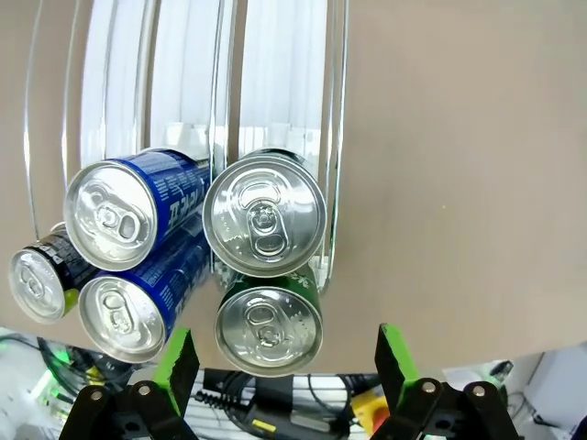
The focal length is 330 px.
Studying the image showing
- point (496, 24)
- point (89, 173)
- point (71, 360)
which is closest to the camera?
point (89, 173)

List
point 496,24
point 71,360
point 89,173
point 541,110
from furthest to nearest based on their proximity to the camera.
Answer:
point 71,360
point 541,110
point 496,24
point 89,173

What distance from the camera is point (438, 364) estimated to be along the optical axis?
1.081ft

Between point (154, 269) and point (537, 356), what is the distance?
2.01m

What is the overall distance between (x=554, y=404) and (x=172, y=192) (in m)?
2.03

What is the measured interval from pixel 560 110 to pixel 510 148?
89 millimetres

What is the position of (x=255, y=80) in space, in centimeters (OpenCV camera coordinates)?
(-3.0, -11.7, 24.6)

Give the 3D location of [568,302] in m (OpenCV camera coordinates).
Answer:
(0.352, 0.096, 0.318)

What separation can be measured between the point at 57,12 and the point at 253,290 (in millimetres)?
337

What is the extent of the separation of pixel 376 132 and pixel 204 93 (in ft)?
0.47

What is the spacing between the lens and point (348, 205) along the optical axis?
0.28m

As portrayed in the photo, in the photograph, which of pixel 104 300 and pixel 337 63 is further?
pixel 337 63

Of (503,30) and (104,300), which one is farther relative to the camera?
(503,30)

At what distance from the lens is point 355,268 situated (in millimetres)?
295

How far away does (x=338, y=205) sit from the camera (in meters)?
0.28

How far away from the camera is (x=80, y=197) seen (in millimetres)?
134

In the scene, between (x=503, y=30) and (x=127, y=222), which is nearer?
(x=127, y=222)

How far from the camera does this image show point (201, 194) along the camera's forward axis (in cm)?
21.2

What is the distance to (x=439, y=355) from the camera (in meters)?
0.33

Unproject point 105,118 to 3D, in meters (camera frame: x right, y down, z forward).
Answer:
(-0.164, -0.095, 0.249)

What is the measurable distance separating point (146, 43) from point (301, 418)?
0.55 m

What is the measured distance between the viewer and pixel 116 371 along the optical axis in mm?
482

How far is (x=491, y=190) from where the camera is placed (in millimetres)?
278
